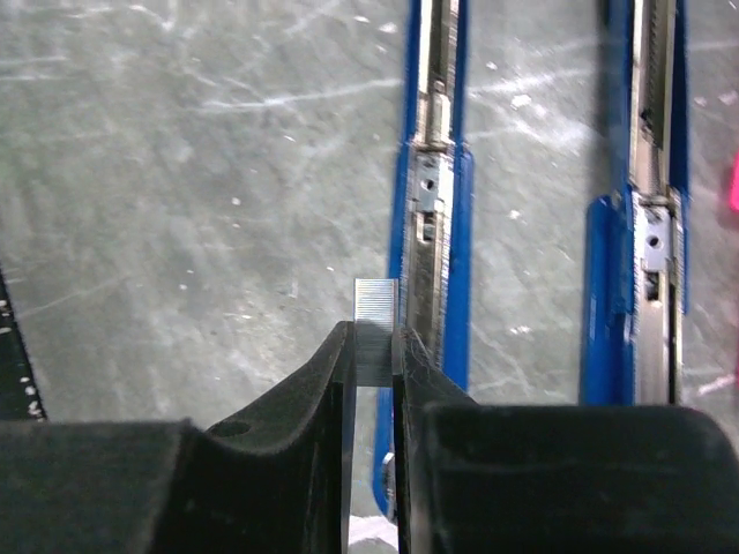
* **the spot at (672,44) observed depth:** 0.17 meters
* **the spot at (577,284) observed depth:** 0.20 meters
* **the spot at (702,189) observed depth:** 0.19 meters
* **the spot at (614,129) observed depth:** 0.18 meters
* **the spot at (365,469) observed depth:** 0.20 meters
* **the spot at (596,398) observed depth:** 0.18 meters
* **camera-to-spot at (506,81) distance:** 0.21 meters
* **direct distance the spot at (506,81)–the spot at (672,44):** 0.06 meters
